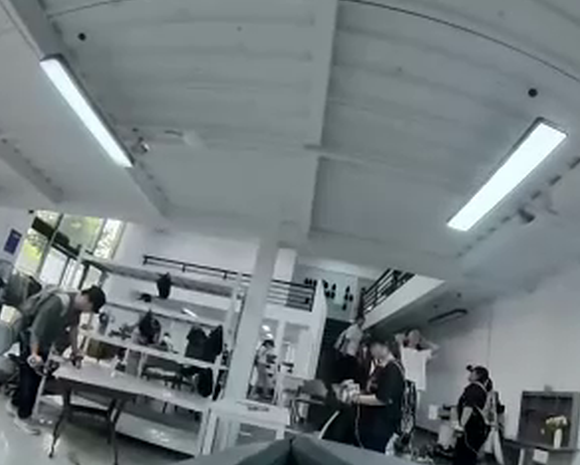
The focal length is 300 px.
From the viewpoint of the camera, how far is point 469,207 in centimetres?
206.6

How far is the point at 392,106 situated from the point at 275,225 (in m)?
2.144

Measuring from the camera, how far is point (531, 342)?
309.3 cm

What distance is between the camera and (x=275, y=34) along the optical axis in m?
1.695

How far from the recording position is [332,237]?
146.46 inches

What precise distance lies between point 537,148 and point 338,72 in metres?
1.257

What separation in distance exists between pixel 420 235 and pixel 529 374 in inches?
92.35

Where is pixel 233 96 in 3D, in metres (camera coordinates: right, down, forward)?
(-0.412, -1.015, 2.188)

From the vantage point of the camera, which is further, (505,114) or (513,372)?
(513,372)

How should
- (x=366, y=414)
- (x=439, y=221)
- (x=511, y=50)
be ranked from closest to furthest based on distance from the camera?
(x=511, y=50)
(x=366, y=414)
(x=439, y=221)

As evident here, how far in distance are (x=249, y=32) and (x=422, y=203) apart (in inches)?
82.04

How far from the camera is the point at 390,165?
2380mm

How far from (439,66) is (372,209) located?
65.82 inches

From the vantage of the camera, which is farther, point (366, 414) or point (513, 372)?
point (513, 372)

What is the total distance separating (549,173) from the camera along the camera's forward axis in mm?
1999

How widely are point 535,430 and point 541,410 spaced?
0.249m

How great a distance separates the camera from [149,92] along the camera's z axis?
2241 mm

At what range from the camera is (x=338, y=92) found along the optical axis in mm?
1983

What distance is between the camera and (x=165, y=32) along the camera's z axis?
1758mm

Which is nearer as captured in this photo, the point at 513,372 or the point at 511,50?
the point at 511,50

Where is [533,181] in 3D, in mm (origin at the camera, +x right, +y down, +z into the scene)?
(2002, -505, 2130)

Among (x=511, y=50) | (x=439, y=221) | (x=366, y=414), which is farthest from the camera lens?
(x=439, y=221)

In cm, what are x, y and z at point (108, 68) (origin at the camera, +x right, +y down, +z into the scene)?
(-136.0, -130.1, 204.0)
